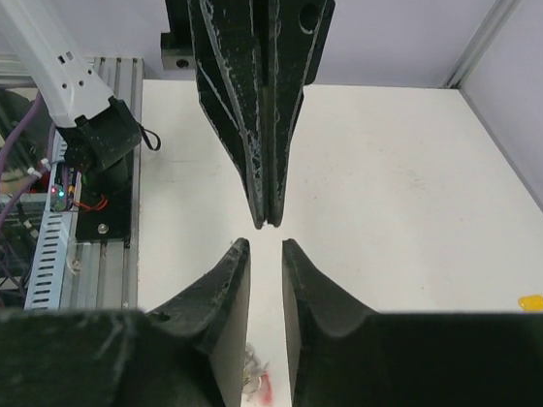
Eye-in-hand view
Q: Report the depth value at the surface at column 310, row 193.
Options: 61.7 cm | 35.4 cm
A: 61.7 cm
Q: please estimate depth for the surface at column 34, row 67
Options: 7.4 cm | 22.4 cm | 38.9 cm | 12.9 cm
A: 38.9 cm
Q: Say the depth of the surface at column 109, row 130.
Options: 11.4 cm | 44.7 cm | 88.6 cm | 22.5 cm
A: 44.7 cm
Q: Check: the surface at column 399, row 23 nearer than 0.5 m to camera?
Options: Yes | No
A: No
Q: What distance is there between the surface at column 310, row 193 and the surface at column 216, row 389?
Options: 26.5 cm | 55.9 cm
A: 55.9 cm
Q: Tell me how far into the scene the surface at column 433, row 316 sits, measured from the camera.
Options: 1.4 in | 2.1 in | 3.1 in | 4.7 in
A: 1.4 in
